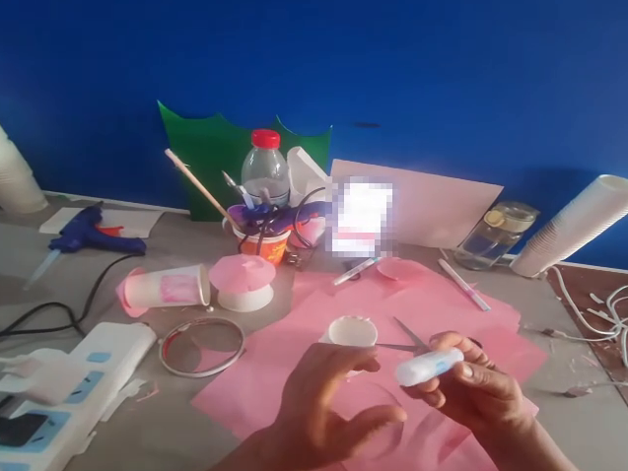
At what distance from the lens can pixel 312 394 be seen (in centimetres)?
20.5

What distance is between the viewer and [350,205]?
0.478 metres

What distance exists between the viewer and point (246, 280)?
0.369 m

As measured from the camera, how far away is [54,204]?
0.581 metres

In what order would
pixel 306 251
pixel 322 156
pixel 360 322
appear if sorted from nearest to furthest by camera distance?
pixel 360 322
pixel 322 156
pixel 306 251

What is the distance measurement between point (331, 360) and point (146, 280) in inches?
10.58

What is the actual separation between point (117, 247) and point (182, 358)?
243 mm

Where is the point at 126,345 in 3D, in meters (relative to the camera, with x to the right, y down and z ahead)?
(-0.185, 0.147, 0.340)

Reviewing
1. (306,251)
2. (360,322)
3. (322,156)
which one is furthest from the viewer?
(306,251)

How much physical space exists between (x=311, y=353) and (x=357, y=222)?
0.291 meters

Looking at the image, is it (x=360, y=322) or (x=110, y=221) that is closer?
(x=360, y=322)

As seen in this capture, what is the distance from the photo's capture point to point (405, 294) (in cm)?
44.9

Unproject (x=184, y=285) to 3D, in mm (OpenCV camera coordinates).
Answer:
(-145, 77, 382)

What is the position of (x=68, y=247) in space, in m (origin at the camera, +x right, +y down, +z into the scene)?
(-0.332, 0.024, 0.491)

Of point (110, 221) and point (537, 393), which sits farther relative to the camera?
point (110, 221)

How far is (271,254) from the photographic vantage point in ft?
1.494

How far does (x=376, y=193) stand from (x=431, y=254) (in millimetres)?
184

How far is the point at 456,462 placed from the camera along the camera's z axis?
0.871 ft

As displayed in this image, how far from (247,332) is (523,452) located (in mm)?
307

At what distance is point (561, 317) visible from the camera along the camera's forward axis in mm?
436

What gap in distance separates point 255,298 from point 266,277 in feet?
0.179

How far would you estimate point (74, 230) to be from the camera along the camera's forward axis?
0.498 m
